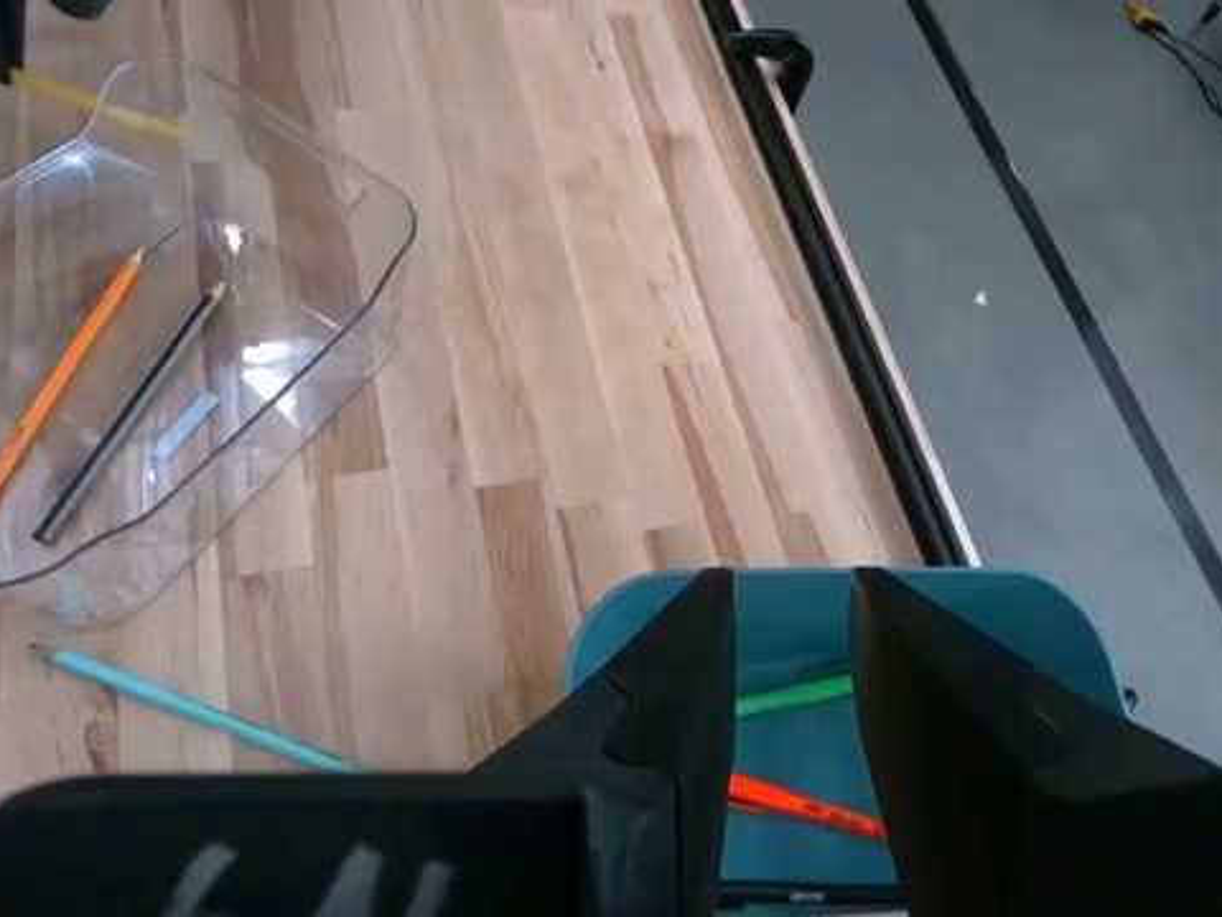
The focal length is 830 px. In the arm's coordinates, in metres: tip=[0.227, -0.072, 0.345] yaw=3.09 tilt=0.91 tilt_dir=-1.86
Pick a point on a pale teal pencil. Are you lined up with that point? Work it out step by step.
Pale teal pencil: pixel (72, 661)
Going straight down, the gripper lands at: (536, 839)
Offset right in the picture ≈ -0.222 m
Offset up in the picture ≈ 0.067 m
Picture right, in the arm's axes = (cos(yaw), sin(yaw)) = (cos(3.09), sin(3.09)) = (-0.999, 0.052)
Picture up, in the arm's axes = (-sin(yaw), cos(yaw)) = (-0.052, -0.999)
Move = offset right · picture right + offset up · picture up = -0.222 · (-0.999, 0.052) + 0.067 · (-0.052, -0.999) = (0.218, -0.078) m
Target = tip + move = (0.227, -0.072) + (0.218, -0.078) = (0.445, -0.150) m
Distance to move = √(0.218² + (-0.078)²) = 0.232 m
Lined up (within 0.02 m)? 0.232 ≥ 0.02, so no
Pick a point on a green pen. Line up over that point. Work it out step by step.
Green pen: pixel (813, 691)
Going straight down, the gripper lands at: (536, 839)
Offset right in the picture ≈ 0.149 m
Offset up in the picture ≈ 0.083 m
Picture right, in the arm's axes = (cos(yaw), sin(yaw)) = (cos(3.09), sin(3.09)) = (-0.999, 0.052)
Picture up, in the arm's axes = (-sin(yaw), cos(yaw)) = (-0.052, -0.999)
Move = offset right · picture right + offset up · picture up = 0.149 · (-0.999, 0.052) + 0.083 · (-0.052, -0.999) = (-0.153, -0.075) m
Target = tip + move = (0.227, -0.072) + (-0.153, -0.075) = (0.074, -0.147) m
Distance to move = √((-0.153)² + (-0.075)²) = 0.170 m
Lined up to begin with (within 0.02 m)? 0.170 ≥ 0.02, so no
